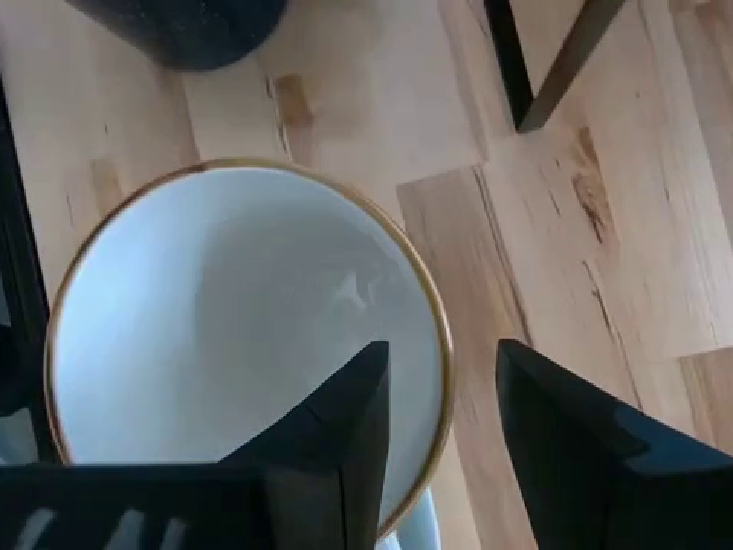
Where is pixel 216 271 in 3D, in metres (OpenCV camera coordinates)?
(-0.042, -0.001, 0.141)

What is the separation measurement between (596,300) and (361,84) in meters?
0.14

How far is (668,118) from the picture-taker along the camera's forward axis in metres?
0.20

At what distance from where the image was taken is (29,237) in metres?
0.26

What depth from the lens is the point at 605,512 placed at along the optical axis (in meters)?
0.06

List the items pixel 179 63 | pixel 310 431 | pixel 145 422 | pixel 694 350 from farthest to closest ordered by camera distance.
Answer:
pixel 179 63, pixel 694 350, pixel 145 422, pixel 310 431

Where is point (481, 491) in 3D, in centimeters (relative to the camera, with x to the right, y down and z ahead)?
(5.2, 9.7, 21.8)

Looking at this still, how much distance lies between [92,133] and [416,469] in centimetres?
23.2

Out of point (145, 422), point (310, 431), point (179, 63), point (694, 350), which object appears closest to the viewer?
point (310, 431)

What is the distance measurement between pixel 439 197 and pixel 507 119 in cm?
4.6

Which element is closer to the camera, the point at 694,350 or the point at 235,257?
the point at 235,257

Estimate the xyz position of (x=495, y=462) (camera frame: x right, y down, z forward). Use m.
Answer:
(0.058, 0.084, 0.217)

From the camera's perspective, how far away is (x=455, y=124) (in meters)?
0.22

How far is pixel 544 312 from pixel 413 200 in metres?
0.08

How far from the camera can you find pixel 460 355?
22.1cm

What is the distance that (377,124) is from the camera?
22.5 cm

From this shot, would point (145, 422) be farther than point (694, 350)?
No

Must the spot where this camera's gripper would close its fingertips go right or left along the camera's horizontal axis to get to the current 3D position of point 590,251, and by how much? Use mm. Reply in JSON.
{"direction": "right", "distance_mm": 79}

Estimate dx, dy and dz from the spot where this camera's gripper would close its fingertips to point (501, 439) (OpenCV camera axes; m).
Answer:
(0.042, 0.054, 0.109)

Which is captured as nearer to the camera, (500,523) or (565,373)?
(565,373)

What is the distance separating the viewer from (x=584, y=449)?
0.06 metres

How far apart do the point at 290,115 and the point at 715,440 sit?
9.32 inches

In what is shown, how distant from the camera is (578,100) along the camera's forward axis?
0.690ft

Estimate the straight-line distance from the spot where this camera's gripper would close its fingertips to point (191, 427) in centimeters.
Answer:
7.8

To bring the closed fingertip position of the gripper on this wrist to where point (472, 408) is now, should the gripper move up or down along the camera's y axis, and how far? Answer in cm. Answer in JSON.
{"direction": "down", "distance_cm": 4.1}

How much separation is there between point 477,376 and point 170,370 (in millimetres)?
131

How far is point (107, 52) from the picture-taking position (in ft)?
0.82
